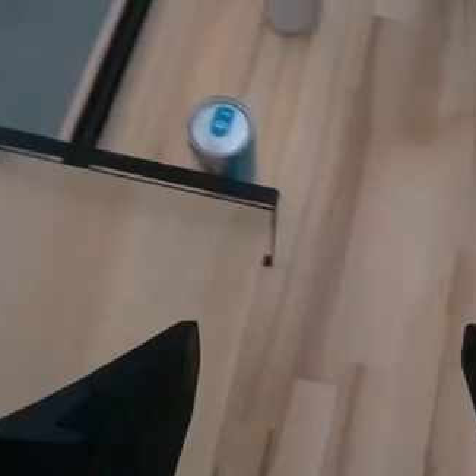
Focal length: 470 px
* **required vertical fingertip shift to the blue can seen at (219, 127), wrist frame (mm; positive means up):** 33
* **left/right shift for the blue can seen at (219, 127) (mm; use signs: + is right):** -72
* **jaw tips to the blue can seen at (219, 127) forward along the gripper's axis (mm):** 271
